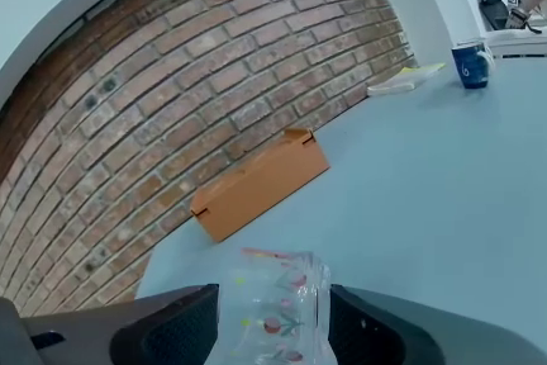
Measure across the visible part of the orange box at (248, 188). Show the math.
Actual span: about 23.6 cm
Edge pixels: (200, 222), (317, 142)
Span in pixels = sqrt((317 - 200)^2 + (222 - 142)^2) = 142 px
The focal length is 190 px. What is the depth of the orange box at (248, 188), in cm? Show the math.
Distance from the camera = focal length * actual span / span in pixels = 190 * 23.6 / 142 = 31.6 cm
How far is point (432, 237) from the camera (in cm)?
13.7
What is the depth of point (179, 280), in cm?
30.5
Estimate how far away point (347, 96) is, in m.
0.578
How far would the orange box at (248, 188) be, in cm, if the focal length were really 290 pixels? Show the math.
Distance from the camera = focal length * actual span / span in pixels = 290 * 23.6 / 142 = 48.2 cm
